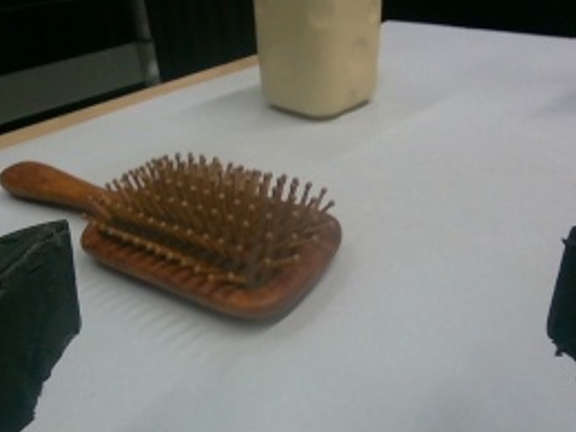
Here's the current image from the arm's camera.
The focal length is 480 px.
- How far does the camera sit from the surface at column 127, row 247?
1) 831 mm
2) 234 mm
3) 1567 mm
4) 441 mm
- 2
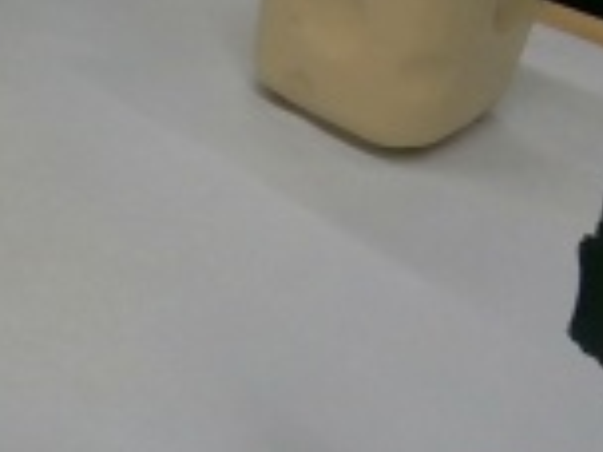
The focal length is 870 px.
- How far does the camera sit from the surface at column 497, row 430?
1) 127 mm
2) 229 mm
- 2
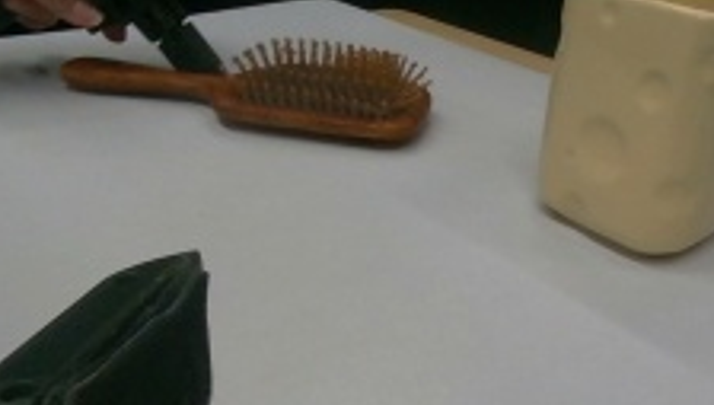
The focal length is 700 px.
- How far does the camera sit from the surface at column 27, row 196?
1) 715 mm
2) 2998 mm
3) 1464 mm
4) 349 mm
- 4
